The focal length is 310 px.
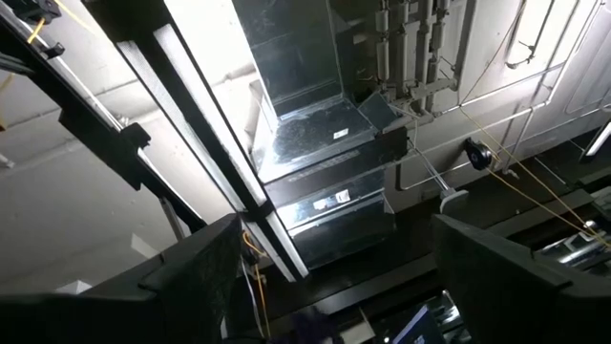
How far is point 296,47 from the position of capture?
1.573 m

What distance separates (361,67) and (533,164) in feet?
10.358

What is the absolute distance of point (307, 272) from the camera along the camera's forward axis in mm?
2883

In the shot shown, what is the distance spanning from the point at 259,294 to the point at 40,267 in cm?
213.6

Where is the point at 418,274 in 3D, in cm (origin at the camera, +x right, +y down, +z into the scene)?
(119.4, 113.4, 345.1)

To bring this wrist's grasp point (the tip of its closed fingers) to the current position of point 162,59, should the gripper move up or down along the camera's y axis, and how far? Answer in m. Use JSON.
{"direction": "up", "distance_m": 0.431}

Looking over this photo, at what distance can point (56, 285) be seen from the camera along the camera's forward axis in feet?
9.982

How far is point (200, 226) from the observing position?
107.0 cm

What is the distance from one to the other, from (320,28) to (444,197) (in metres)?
1.771

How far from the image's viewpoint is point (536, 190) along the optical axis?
12.451 ft

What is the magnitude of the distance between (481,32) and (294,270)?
256.2cm

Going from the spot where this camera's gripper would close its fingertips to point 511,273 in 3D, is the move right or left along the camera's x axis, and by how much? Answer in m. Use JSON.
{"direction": "right", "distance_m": 0.034}

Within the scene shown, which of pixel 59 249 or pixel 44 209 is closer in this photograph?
pixel 44 209

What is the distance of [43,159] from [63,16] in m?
1.048

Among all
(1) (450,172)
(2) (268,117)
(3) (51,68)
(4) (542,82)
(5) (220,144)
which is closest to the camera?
(3) (51,68)

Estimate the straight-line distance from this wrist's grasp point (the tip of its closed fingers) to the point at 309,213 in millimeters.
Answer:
2911

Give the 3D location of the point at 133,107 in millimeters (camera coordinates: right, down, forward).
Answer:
(-1262, -463, 2182)

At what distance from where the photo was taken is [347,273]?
3622 millimetres

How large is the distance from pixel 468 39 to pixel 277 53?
169.1 centimetres

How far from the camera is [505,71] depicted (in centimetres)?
298.2

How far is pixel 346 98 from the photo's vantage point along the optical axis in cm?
197.8

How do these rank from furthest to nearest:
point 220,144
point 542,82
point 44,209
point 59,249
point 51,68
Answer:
point 542,82 → point 59,249 → point 44,209 → point 220,144 → point 51,68

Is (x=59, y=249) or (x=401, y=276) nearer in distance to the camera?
(x=59, y=249)

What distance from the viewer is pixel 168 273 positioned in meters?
0.065

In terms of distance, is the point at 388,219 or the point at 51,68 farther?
the point at 388,219

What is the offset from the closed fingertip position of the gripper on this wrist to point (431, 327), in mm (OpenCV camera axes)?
(481, 616, 1160)

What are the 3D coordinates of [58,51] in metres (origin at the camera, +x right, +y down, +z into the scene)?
(-1.320, -0.635, 1.603)
